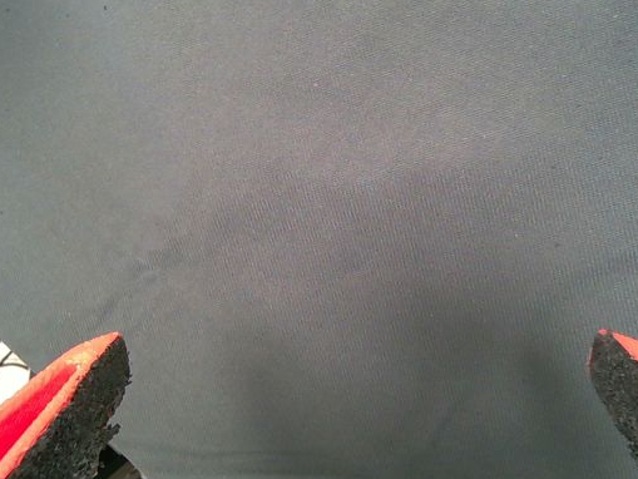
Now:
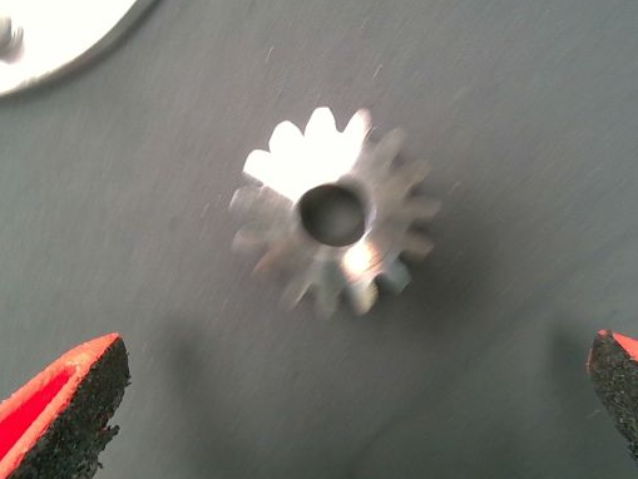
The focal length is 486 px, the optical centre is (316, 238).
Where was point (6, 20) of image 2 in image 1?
out of view
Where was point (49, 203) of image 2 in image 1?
out of view
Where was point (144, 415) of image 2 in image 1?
[498, 107]
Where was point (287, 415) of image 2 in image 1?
[629, 124]
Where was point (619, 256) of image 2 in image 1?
out of view
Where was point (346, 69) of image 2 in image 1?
out of view
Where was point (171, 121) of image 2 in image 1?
out of view
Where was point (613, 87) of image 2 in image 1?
out of view
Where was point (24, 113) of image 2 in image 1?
out of view
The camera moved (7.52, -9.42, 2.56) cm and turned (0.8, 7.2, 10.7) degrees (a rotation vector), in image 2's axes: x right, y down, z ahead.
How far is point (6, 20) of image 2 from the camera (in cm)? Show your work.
In image 1: out of view, so can't triangulate
Depth by eye ≈ 11.1 cm
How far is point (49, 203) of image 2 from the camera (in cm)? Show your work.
In image 1: out of view, so can't triangulate
Depth by eye ≈ 12.4 cm
